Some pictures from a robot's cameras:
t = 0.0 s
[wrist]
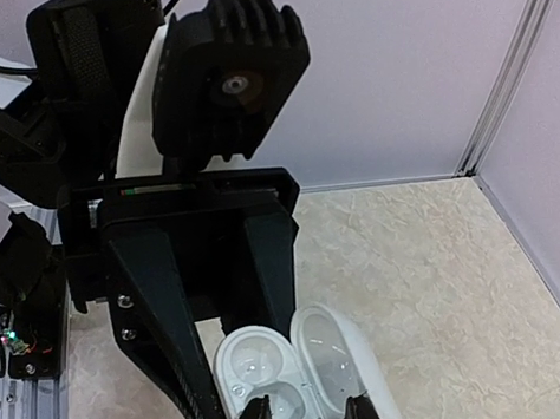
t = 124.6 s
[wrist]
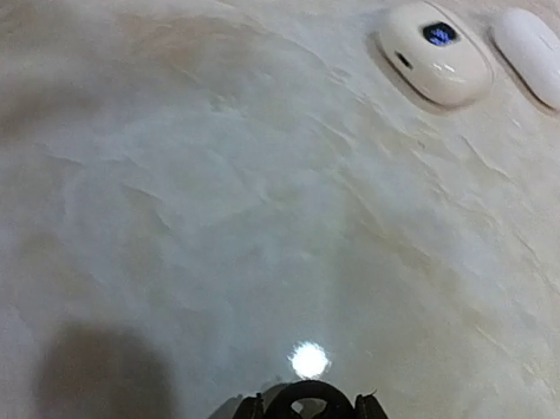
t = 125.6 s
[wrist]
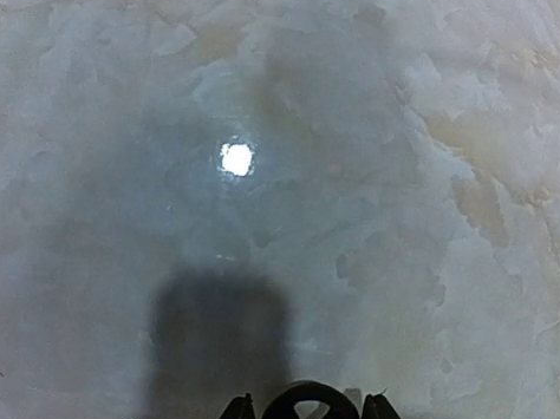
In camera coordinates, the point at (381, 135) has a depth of 11.5 centimetres.
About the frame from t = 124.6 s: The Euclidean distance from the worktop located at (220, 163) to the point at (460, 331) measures 9.7 centimetres.
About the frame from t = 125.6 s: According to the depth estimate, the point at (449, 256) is 11.4 centimetres from the camera.
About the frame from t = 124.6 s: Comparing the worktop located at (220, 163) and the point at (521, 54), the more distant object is the point at (521, 54).
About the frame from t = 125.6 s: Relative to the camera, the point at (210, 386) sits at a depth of 10.2 centimetres.
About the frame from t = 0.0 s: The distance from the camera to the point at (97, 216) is 14.0 centimetres.
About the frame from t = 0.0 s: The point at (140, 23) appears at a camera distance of 16.5 centimetres.
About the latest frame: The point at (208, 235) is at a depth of 10.6 centimetres.
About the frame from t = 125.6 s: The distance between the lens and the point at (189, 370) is 10.2 centimetres.
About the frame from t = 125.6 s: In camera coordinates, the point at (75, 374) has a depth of 9.7 centimetres.
